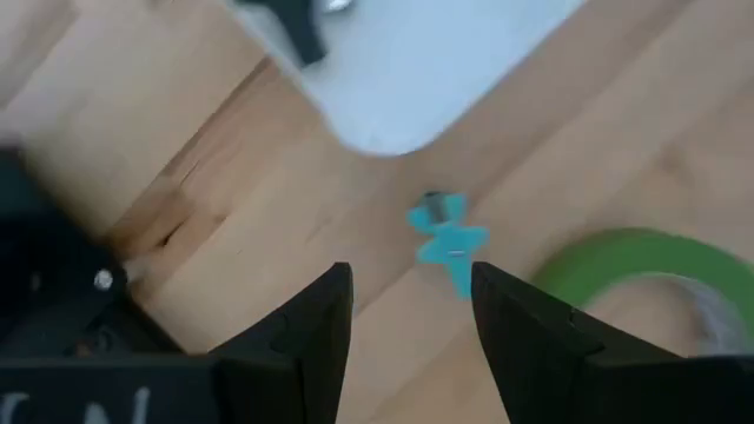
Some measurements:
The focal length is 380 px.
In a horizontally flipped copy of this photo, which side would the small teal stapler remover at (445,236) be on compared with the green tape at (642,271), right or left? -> Right.
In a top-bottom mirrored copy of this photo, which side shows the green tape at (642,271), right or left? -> Right.
